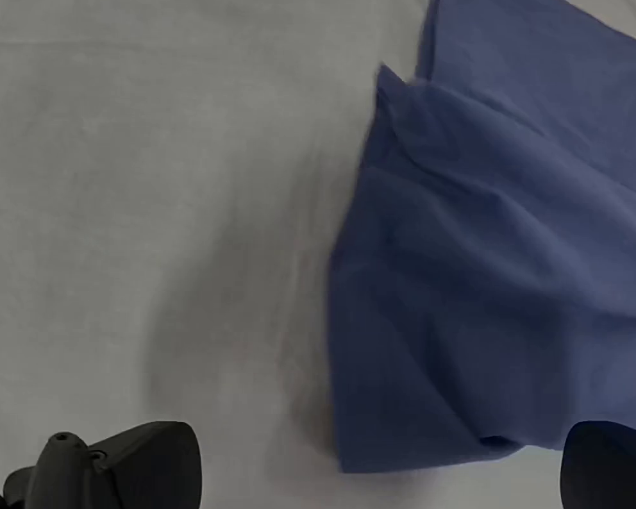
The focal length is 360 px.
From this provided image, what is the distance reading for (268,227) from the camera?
0.13 m

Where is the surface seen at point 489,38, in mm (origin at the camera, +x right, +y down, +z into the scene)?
(88, -118, 159)

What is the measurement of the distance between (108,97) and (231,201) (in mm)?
83

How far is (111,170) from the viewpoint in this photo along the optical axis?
0.13 m

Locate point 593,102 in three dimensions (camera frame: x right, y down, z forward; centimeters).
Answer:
(15.3, -8.8, 15.5)

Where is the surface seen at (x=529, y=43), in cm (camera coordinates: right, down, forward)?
(11.7, -12.3, 16.2)

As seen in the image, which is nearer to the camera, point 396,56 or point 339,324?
point 339,324

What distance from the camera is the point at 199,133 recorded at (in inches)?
5.34

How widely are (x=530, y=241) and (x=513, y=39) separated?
12.7 cm

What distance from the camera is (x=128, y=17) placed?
15.5 cm

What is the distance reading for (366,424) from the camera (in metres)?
0.11

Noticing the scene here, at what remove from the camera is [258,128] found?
0.449 ft

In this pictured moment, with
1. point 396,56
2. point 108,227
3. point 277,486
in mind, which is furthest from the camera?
point 396,56

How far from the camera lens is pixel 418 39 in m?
0.15

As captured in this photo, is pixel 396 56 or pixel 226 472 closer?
pixel 226 472

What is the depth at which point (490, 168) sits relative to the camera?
0.13 m

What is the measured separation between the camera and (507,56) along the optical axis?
0.16 meters

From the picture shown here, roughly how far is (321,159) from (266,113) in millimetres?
31

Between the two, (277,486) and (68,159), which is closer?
(277,486)

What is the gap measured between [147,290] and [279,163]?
6.5cm

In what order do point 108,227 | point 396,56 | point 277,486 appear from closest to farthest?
point 277,486 → point 108,227 → point 396,56

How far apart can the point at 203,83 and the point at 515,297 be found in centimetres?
15.3

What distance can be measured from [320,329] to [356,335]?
0.01 m
